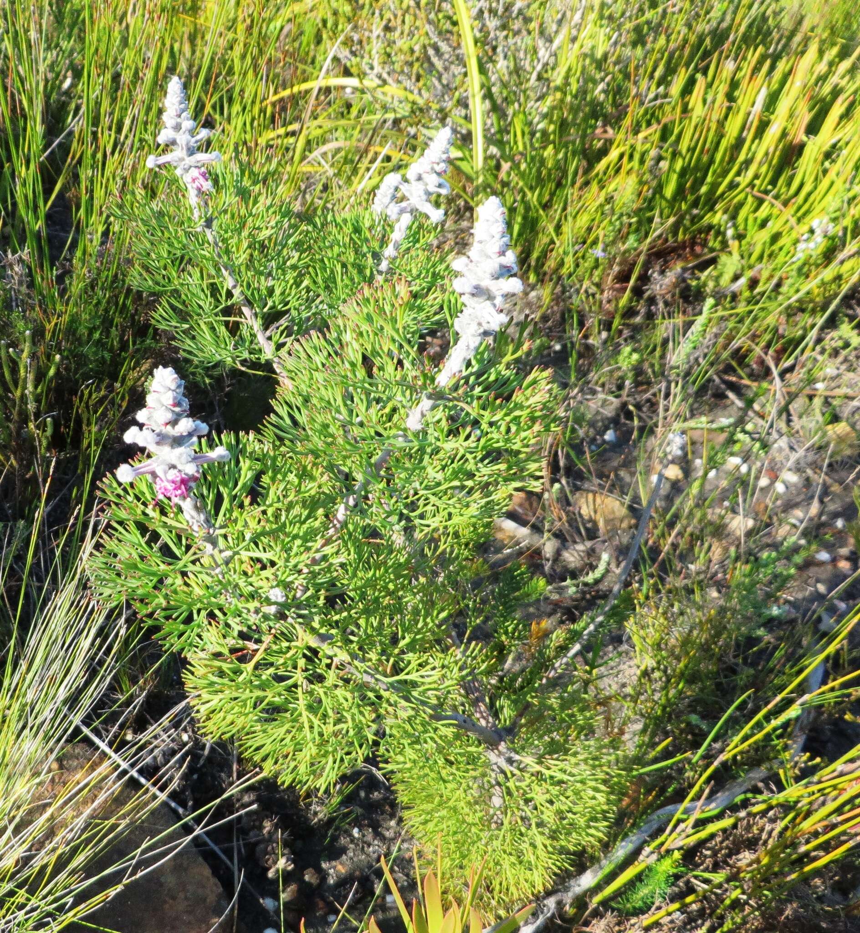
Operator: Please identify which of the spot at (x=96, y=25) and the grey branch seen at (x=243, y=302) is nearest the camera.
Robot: the grey branch seen at (x=243, y=302)
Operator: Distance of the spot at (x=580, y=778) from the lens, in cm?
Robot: 60.2 cm
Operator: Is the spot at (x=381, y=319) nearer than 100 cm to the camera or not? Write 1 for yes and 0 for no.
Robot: 1
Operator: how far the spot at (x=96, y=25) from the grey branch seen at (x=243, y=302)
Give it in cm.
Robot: 37.3 cm
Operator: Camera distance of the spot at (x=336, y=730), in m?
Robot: 0.560 m
